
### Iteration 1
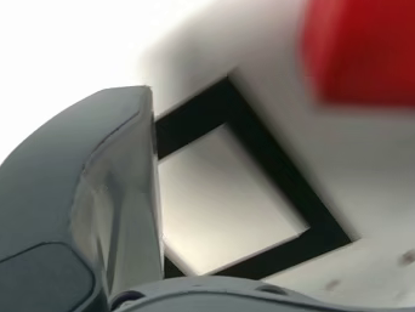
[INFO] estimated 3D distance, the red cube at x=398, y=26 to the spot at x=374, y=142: 3.2 in

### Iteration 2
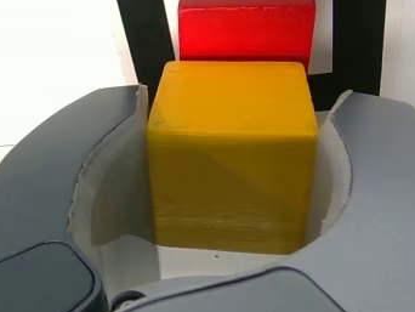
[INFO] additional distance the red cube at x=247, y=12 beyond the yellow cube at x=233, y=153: 1.1 in
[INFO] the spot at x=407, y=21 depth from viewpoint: 7.1 in
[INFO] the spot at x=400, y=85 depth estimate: 7.8 in
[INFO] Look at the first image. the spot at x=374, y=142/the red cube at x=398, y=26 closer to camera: the red cube at x=398, y=26

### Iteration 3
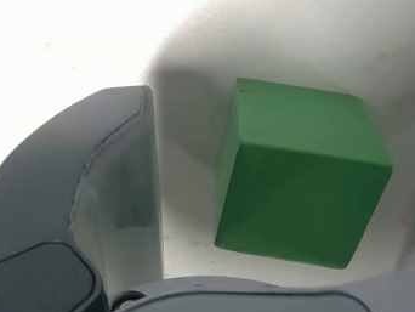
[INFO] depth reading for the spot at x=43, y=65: 6.1 in
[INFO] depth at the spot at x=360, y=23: 5.7 in
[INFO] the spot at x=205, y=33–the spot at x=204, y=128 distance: 1.3 in

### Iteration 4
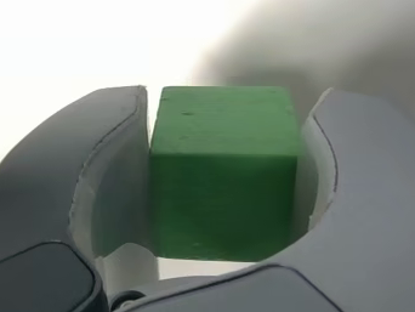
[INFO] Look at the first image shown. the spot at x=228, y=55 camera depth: 7.0 in
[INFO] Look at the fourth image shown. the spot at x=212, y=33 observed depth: 8.0 in
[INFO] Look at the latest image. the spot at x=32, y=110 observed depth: 9.1 in
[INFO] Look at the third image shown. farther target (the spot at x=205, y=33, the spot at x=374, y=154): the spot at x=205, y=33
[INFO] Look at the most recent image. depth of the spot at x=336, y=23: 7.8 in
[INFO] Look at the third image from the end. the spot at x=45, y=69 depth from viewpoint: 7.8 in
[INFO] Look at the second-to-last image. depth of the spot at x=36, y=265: 2.8 in
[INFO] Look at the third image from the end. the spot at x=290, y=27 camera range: 5.6 in
